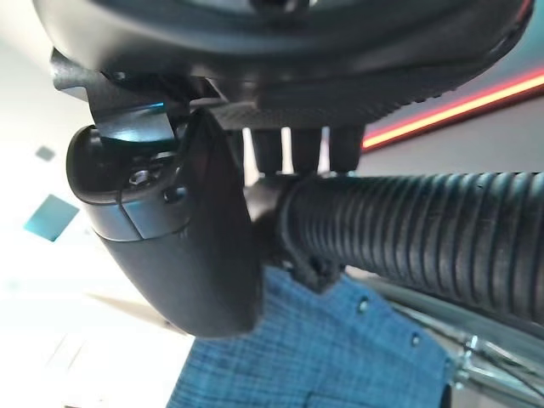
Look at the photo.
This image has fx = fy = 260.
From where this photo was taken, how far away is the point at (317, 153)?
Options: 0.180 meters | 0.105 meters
0.105 meters
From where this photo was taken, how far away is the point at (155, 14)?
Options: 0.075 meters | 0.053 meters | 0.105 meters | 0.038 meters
0.038 meters
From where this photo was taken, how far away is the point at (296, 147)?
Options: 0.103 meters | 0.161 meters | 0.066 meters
0.103 meters
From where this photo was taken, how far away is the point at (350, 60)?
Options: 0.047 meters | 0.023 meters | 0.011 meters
0.047 meters
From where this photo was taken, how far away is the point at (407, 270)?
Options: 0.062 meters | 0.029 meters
0.062 meters
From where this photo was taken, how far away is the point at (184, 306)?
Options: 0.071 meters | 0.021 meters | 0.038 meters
0.071 meters
